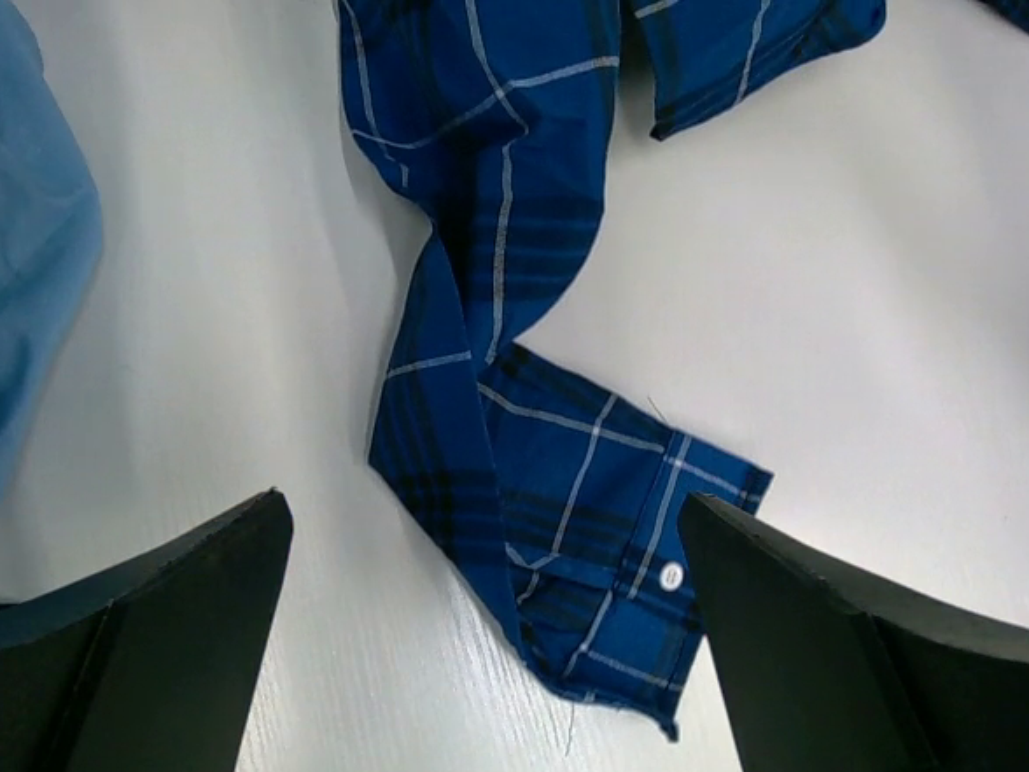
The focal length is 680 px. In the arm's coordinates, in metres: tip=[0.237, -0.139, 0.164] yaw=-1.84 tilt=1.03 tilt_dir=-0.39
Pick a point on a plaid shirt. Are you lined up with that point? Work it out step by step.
Plaid shirt: at (541, 482)
Spot straight below the gripper: (420, 521)
Gap right in the picture ≈ 0.055 m
Gap up in the picture ≈ 0.018 m
Picture right, in the arm's axes = (cos(yaw), sin(yaw)) = (cos(-1.84), sin(-1.84)) = (-0.266, -0.964)
Picture up, in the arm's axes = (-sin(yaw), cos(yaw)) = (0.964, -0.266)
Move = gap right × picture right + gap up × picture up = 0.055 × (-0.266, -0.964) + 0.018 × (0.964, -0.266) = (0.003, -0.058) m
Target = tip + move = (0.237, -0.139) + (0.003, -0.058) = (0.240, -0.197) m
Distance to move = √(0.003² + (-0.058)²) = 0.058 m
Lined up (within 0.02 m)? 0.058 ≥ 0.02, so no
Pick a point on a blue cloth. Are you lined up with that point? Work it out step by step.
Blue cloth: at (16, 210)
Spot straight below the gripper: (420, 521)
Gap right in the picture ≈ -0.159 m
Gap up in the picture ≈ 0.114 m
Picture right, in the arm's axes = (cos(yaw), sin(yaw)) = (cos(-1.84), sin(-1.84)) = (-0.266, -0.964)
Picture up, in the arm's axes = (-sin(yaw), cos(yaw)) = (0.964, -0.266)
Move = gap right × picture right + gap up × picture up = -0.159 × (-0.266, -0.964) + 0.114 × (0.964, -0.266) = (0.152, 0.123) m
Target = tip + move = (0.237, -0.139) + (0.152, 0.123) = (0.389, -0.016) m
Distance to move = √(0.152² + 0.123²) = 0.196 m
Lined up (within 0.02 m)? 0.196 ≥ 0.02, so no
